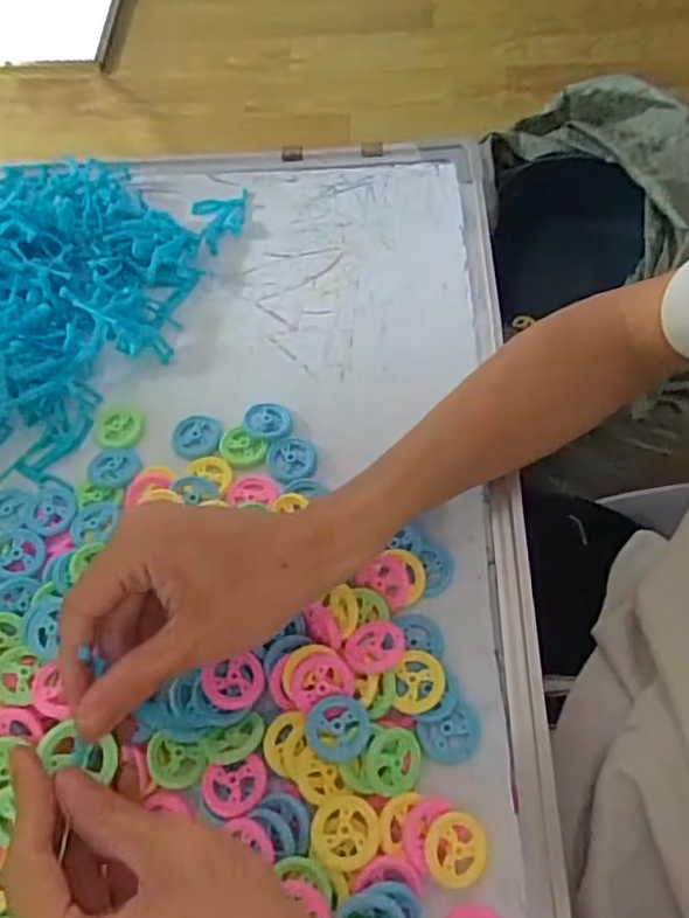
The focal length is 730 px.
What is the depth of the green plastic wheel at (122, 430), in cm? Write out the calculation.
Endpoints: (94, 427), (144, 427)
True span ≈ 3.0 cm
Span in the image = 144 - 94 = 50 px
Depth = focal length × true span / span in the image = 730 × 3.0 / 50 = 43.8 cm
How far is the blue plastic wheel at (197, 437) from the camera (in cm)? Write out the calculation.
Endpoints: (172, 436), (221, 436)
True span ≈ 3.0 cm
Span in the image = 221 - 172 = 49 px
Depth = focal length × true span / span in the image = 730 × 3.0 / 49 = 44.7 cm
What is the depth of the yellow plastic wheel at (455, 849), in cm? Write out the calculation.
Endpoints: (455, 810), (455, 889)
True span ≈ 3.5 cm
Span in the image = 889 - 810 = 79 px
Depth = focal length × true span / span in the image = 730 × 3.5 / 79 = 32.3 cm
